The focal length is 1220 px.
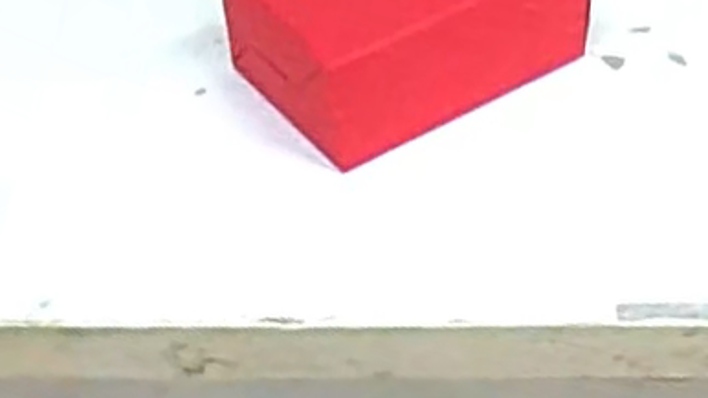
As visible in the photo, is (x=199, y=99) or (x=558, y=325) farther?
(x=199, y=99)

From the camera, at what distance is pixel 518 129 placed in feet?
1.357

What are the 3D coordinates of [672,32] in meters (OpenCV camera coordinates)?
(0.118, -0.062, 0.444)

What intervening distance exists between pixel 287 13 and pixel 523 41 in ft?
0.267

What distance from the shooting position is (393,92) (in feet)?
1.298

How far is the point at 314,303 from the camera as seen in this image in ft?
1.195

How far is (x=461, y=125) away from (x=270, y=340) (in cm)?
10.4

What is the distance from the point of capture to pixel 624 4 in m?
0.455

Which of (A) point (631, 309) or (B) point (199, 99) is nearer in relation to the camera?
(A) point (631, 309)

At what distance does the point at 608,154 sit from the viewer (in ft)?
1.329

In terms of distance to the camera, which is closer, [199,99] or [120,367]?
[120,367]

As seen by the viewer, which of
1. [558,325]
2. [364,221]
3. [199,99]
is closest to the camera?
[558,325]

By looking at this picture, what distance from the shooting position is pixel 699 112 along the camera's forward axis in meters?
0.418

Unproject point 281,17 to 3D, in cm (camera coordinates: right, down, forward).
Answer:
(-2.4, -6.0, 40.0)

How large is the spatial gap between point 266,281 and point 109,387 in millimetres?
61

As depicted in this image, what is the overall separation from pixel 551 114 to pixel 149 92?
147 mm

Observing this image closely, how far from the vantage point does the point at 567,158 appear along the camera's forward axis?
404mm

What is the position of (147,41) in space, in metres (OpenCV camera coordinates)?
(-0.079, -0.061, 0.470)

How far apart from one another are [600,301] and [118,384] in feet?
0.493

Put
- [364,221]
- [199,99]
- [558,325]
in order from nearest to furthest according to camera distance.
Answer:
[558,325]
[364,221]
[199,99]

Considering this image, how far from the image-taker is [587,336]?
35.0 cm

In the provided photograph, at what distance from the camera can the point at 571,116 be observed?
0.417 m

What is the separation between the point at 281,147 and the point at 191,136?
1.35 inches
